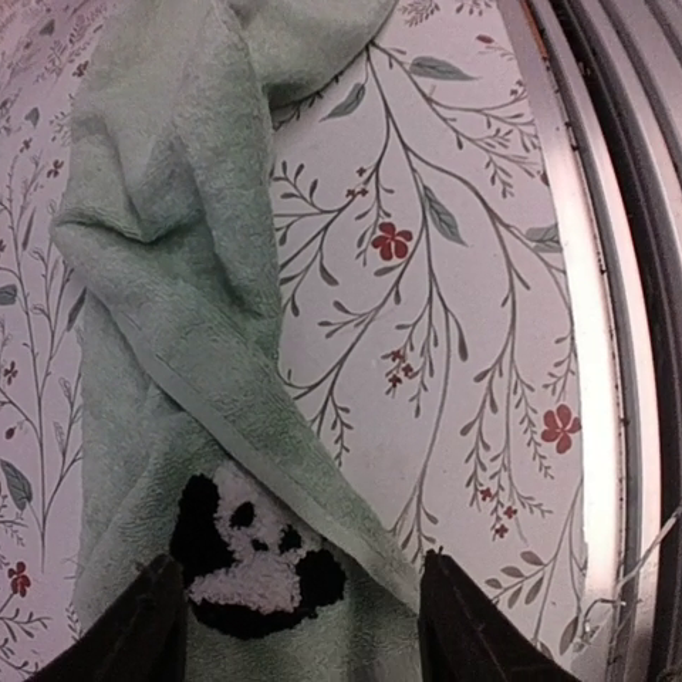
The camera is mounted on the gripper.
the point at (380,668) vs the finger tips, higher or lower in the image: Lower.
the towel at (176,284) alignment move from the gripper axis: Left 5 cm and up 3 cm.
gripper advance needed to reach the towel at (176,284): 11 cm.
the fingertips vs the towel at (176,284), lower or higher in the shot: Lower.
